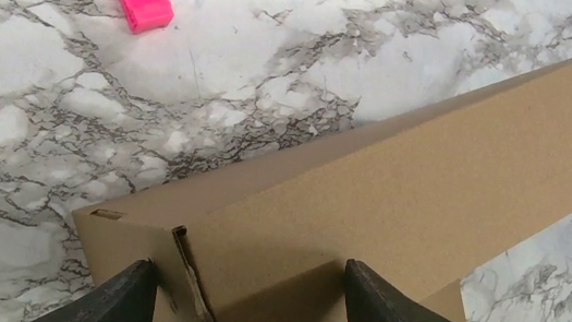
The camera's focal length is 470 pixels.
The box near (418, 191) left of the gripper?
no

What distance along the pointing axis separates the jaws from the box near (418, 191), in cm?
roughly 2.8 cm

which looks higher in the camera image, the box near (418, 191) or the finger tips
the box near (418, 191)

